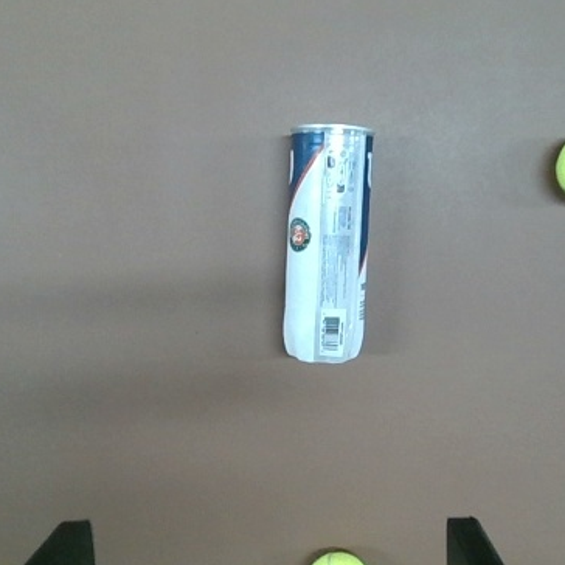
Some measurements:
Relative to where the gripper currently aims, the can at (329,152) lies 0.030 metres right and 0.152 metres up.
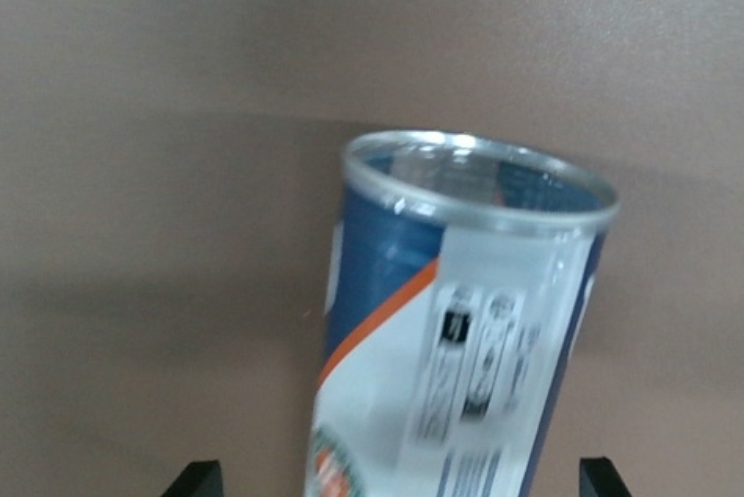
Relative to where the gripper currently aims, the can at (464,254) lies 0.016 metres right and 0.061 metres up.
